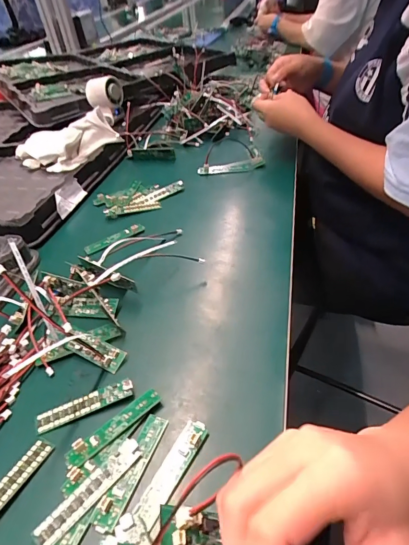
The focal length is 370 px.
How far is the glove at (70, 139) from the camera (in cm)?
68.5
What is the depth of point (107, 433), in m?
0.294
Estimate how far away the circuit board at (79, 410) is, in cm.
31.5
